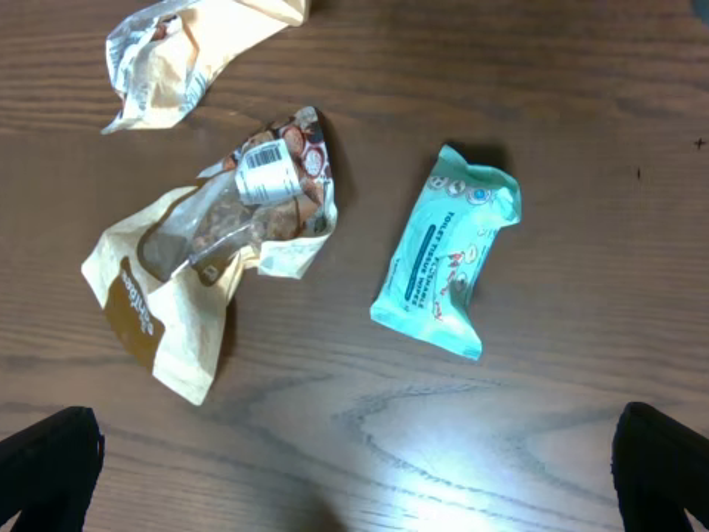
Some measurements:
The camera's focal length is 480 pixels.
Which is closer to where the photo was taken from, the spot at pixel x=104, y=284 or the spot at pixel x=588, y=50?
the spot at pixel x=588, y=50
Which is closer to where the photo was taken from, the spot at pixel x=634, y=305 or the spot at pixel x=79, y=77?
the spot at pixel x=634, y=305
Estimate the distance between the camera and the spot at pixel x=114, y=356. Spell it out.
three hundred seventy-six millimetres
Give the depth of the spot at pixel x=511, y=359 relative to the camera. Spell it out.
three hundred twenty-nine millimetres
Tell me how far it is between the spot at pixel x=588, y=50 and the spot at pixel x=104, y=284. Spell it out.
three hundred eighty-four millimetres
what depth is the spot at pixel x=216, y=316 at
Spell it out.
three hundred thirty-two millimetres
